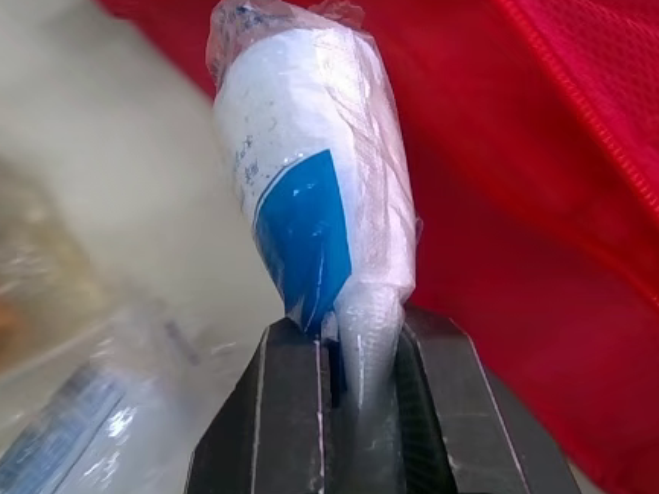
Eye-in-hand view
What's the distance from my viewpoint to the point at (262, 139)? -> It's 0.093 metres away.
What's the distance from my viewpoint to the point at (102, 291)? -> It's 0.132 metres away.
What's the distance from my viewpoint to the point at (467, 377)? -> It's 0.068 metres away.
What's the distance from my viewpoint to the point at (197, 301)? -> It's 0.133 metres away.
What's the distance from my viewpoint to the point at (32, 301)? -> It's 0.125 metres away.
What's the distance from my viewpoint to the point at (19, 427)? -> It's 0.119 metres away.
